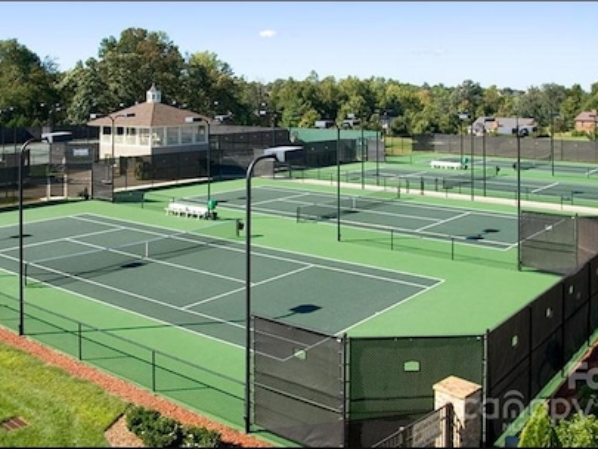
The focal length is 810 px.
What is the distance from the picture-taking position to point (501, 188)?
54.4 m

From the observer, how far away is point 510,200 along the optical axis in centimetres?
4949

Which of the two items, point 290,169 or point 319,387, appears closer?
point 319,387

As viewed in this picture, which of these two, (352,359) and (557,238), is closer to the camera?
(352,359)

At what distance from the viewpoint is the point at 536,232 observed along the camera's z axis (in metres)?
30.5

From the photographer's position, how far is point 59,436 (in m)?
15.4

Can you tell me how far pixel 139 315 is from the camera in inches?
944

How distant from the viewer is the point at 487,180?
5878 centimetres

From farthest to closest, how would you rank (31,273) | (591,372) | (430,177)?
(430,177)
(31,273)
(591,372)

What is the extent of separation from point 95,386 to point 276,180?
4248 cm

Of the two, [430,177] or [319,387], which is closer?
[319,387]

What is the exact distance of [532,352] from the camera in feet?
56.7

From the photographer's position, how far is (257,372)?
1603 cm

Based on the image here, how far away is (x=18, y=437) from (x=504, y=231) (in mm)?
28547

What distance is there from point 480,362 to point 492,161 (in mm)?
61599

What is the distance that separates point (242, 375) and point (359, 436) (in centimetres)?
468

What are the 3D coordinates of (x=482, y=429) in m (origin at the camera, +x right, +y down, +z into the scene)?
(3.35, 3.75, 15.10)

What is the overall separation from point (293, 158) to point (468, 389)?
50.4m

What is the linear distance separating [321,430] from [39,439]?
5421 millimetres

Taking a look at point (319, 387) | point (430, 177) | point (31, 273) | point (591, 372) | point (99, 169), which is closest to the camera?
point (319, 387)

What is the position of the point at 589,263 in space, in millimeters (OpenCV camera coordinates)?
(7486, 1009, 21420)

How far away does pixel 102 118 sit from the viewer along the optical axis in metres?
66.4

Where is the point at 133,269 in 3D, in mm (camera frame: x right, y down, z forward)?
(-6198, 1689, 30060)
